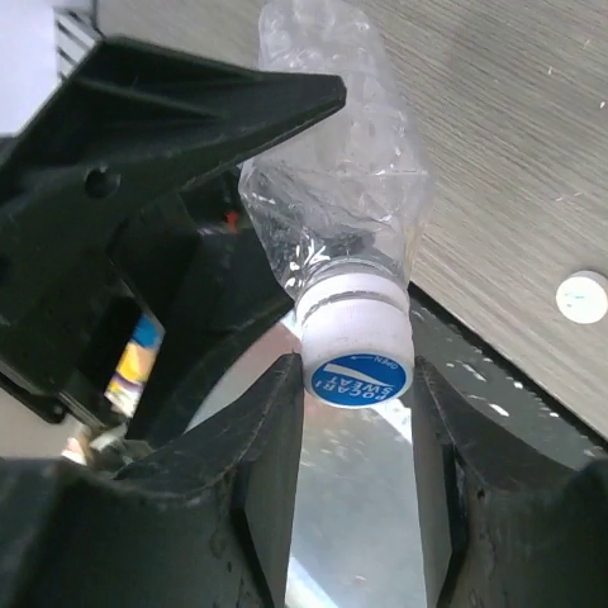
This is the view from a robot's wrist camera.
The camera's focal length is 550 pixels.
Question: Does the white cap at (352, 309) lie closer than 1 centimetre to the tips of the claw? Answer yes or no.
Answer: No

